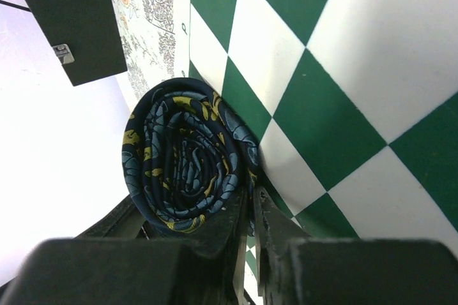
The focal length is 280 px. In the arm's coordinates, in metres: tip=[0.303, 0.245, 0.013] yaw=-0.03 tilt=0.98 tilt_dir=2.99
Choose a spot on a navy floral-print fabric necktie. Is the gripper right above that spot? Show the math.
Navy floral-print fabric necktie: pixel (190, 157)
Spot straight below the gripper: (250, 188)
Gap right in the image ≈ -0.034 m
Gap up in the image ≈ 0.005 m
Image right, in the arm's axes = (cos(yaw), sin(yaw)) = (cos(-0.03), sin(-0.03)) = (1.000, -0.030)
Image up, in the arm's axes = (-sin(yaw), cos(yaw)) = (0.030, 1.000)
Move = gap right · image right + gap up · image up = -0.034 · (1.000, -0.030) + 0.005 · (0.030, 1.000) = (-0.034, 0.006) m
Target = tip + move = (0.303, 0.245) + (-0.034, 0.006) = (0.269, 0.251) m
Distance to move = √((-0.034)² + 0.006²) = 0.035 m
Lined up (within 0.02 m)? 0.035 ≥ 0.02, so no
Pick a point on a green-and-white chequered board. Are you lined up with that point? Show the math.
Green-and-white chequered board: pixel (368, 84)
Spot straight below the gripper: (250, 188)
Gap right in the image ≈ 0.044 m
Gap up in the image ≈ 0.080 m
Image right, in the arm's axes = (cos(yaw), sin(yaw)) = (cos(-0.03), sin(-0.03)) = (1.000, -0.030)
Image up, in the arm's axes = (-sin(yaw), cos(yaw)) = (0.030, 1.000)
Move = gap right · image right + gap up · image up = 0.044 · (1.000, -0.030) + 0.080 · (0.030, 1.000) = (0.046, 0.079) m
Target = tip + move = (0.303, 0.245) + (0.046, 0.079) = (0.349, 0.324) m
Distance to move = √(0.046² + 0.079²) = 0.091 m
Lined up (within 0.02 m)? 0.091 ≥ 0.02, so no
